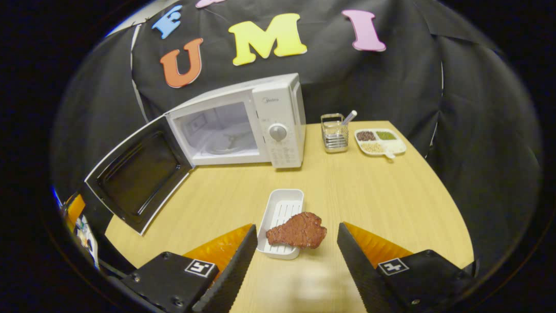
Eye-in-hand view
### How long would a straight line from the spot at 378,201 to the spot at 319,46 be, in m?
0.734 m

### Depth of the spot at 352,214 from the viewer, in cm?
28.5 cm

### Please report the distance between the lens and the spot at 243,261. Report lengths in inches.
3.7 in

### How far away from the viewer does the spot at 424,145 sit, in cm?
71.7 cm

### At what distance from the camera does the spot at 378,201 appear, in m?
0.295 m

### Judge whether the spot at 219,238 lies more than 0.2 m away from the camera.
nope

